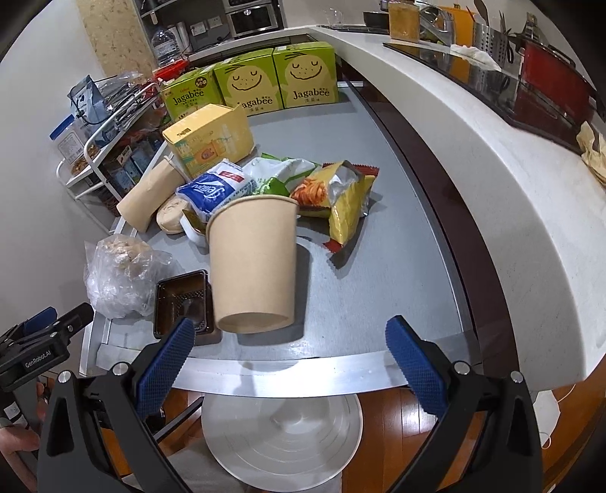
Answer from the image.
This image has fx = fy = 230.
- Figure out whether the surface at (347, 171) or the surface at (232, 115) is nearer the camera.
- the surface at (347, 171)
- Please compute the straight-line distance between the surface at (347, 171) and the surface at (232, 115).
- 16.7 cm
- Relative to the camera, is the surface at (192, 371) nearer than the surface at (405, 164)? Reply YES or NO.
- YES
